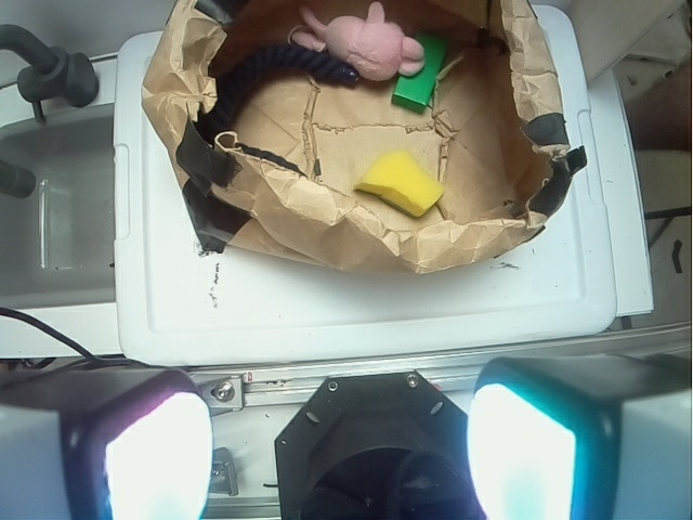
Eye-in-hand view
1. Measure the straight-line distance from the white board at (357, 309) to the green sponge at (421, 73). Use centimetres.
19.9 centimetres
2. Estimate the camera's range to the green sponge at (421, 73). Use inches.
11.2 inches
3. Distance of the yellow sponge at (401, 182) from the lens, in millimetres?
271 millimetres
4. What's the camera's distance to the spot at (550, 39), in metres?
0.291 metres
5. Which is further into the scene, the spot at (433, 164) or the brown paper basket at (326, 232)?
the spot at (433, 164)
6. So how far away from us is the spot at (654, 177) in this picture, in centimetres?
30.7 centimetres
